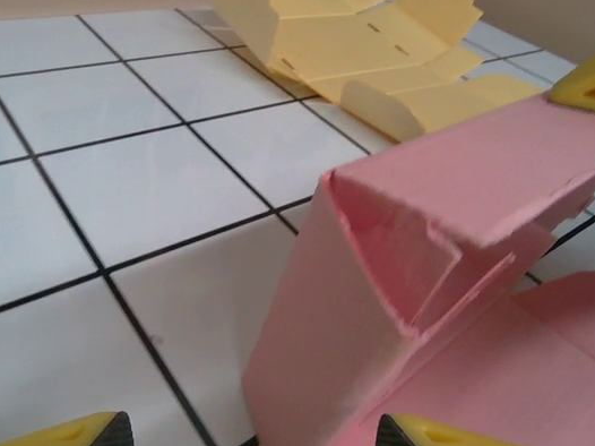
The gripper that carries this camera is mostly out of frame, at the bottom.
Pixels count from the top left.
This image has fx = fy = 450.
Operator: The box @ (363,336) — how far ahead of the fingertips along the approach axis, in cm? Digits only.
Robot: 1.1
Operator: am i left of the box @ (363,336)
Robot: yes
